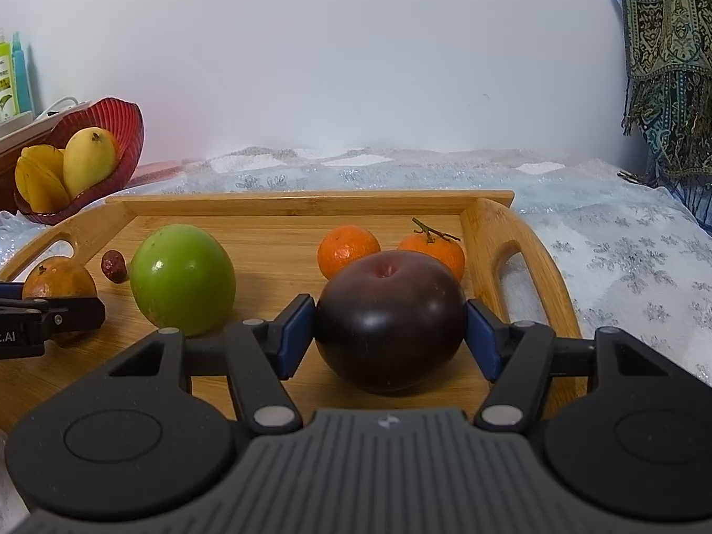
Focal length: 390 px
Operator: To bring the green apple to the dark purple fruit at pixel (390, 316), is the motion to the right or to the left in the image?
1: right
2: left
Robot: 1
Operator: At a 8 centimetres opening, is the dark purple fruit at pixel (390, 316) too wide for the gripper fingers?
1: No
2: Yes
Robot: 1
